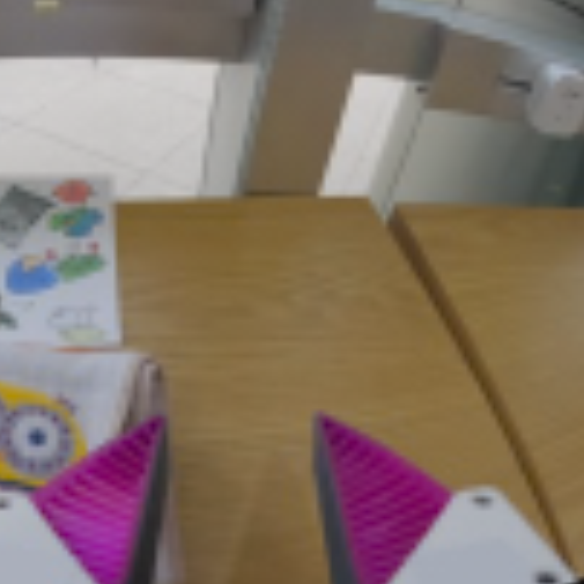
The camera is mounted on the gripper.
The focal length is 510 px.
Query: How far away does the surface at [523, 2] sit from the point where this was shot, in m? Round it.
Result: 1.01 m
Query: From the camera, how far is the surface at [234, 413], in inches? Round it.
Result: 10 in
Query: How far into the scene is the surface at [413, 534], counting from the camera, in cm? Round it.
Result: 10 cm
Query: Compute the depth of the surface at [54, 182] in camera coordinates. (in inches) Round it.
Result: 13 in
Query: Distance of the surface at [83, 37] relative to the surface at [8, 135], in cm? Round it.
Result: 204 cm
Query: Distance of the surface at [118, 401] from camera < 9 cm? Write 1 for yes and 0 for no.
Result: 0
